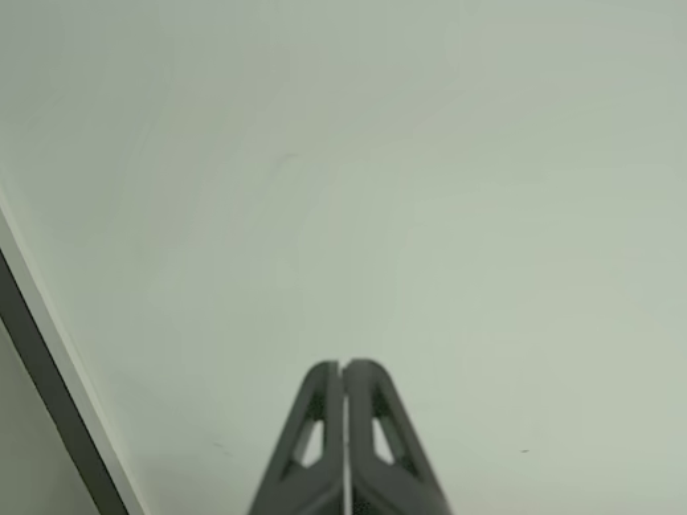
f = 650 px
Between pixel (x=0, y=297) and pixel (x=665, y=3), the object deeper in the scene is pixel (x=0, y=297).
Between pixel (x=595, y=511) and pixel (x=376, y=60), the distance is 25 in.
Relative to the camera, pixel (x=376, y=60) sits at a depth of 24 in.
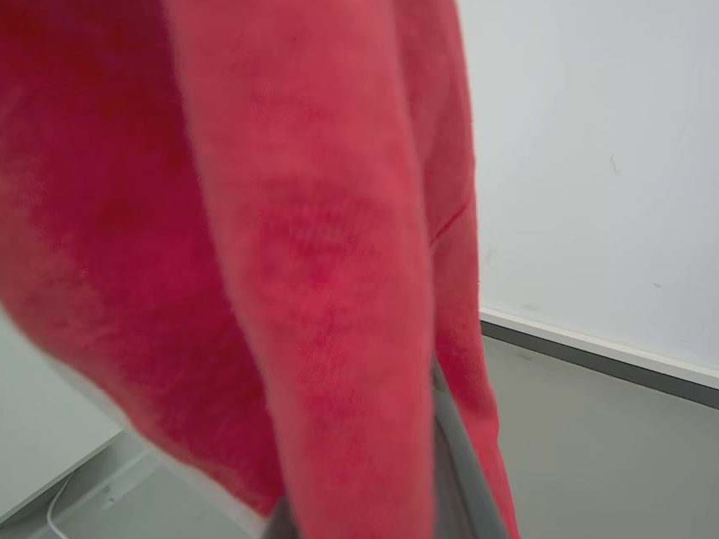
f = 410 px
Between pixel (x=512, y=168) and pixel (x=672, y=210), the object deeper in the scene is pixel (x=512, y=168).
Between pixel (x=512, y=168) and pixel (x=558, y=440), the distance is 17 in.
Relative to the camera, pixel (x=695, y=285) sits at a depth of 21 in.
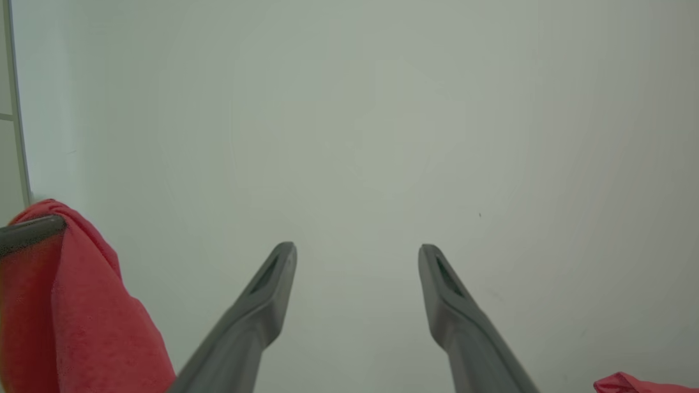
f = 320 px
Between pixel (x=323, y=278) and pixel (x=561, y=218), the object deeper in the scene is pixel (x=323, y=278).
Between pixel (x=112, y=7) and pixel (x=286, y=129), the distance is 21 in.
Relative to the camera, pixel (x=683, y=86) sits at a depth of 20 in.
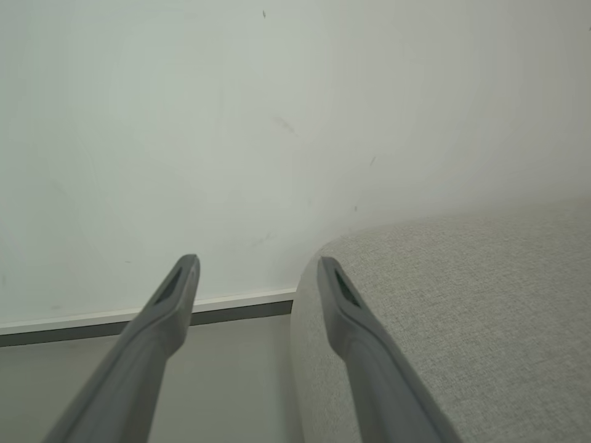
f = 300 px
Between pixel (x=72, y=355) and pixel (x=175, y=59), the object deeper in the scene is pixel (x=72, y=355).
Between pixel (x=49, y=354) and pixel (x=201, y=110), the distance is 25 in.
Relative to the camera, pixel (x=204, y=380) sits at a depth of 22 in.
